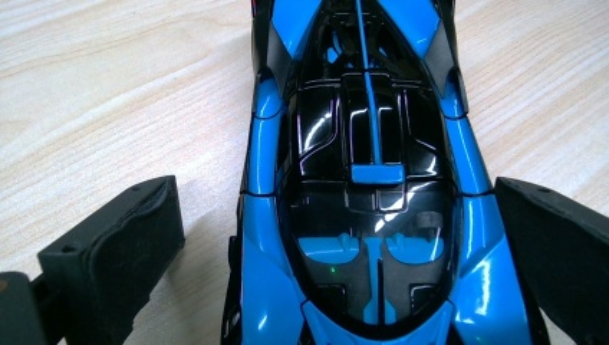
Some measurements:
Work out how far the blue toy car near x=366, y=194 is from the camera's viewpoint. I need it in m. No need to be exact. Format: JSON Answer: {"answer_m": 0.07}
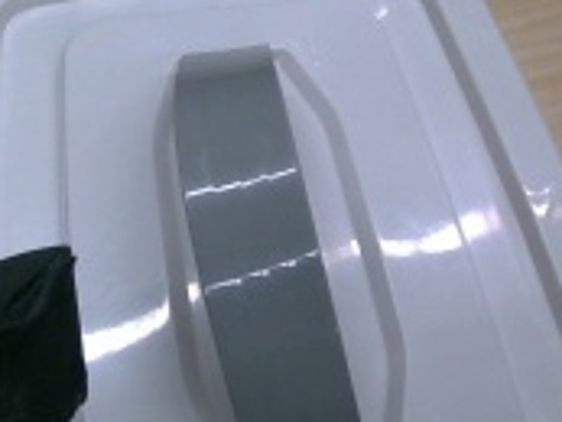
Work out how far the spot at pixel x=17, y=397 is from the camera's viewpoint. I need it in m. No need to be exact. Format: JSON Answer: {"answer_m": 0.08}
